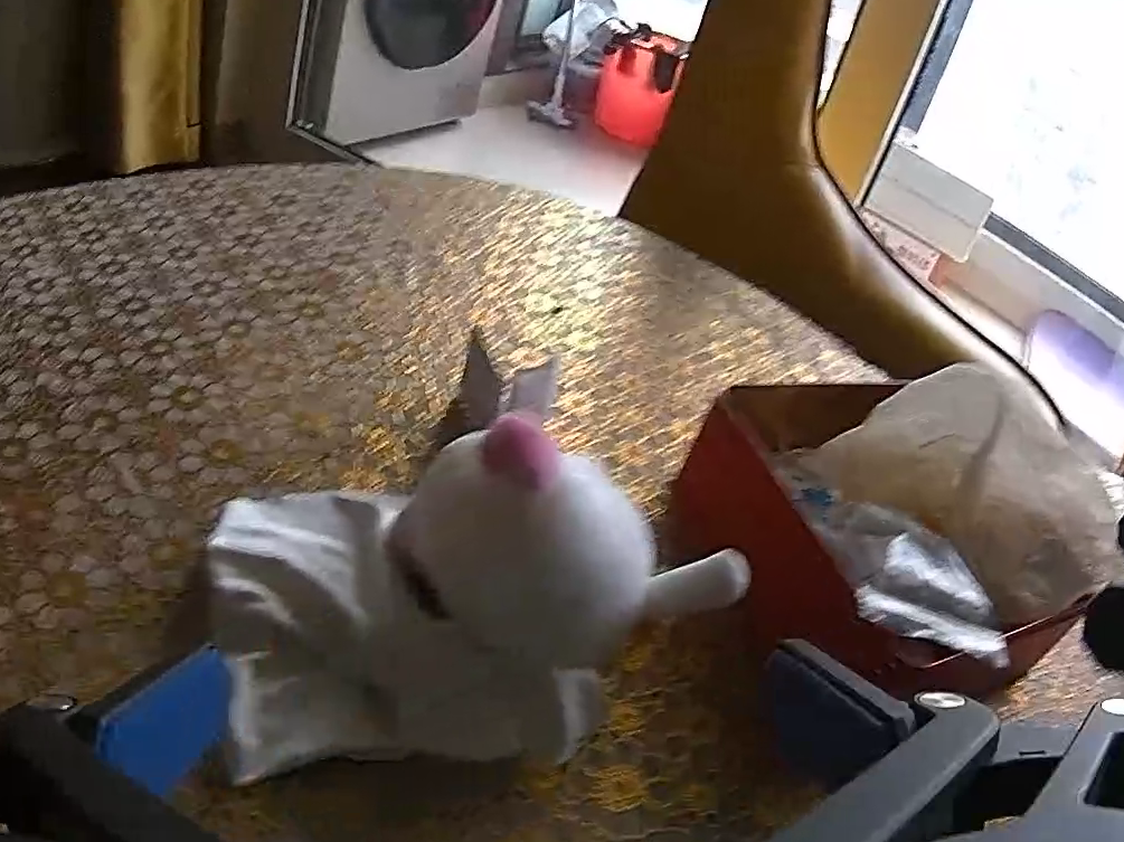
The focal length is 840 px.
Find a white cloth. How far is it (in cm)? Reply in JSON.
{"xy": [334, 654], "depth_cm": 29.3}
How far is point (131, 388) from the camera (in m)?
0.390
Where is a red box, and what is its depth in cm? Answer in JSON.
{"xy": [731, 498], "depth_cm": 38.3}
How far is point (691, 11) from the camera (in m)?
2.351
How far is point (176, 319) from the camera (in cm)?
44.0
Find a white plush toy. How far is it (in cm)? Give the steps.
Location: (446, 620)
Edge pixels: (211, 610), (748, 572)
Size in the image = √((748 - 211)² + (610 - 572)²) = 538 px
Actual size ≈ 19.9 cm
Distance = focal length × actual size / size in the image = 840 × 19.9 / 538 = 31.1 cm
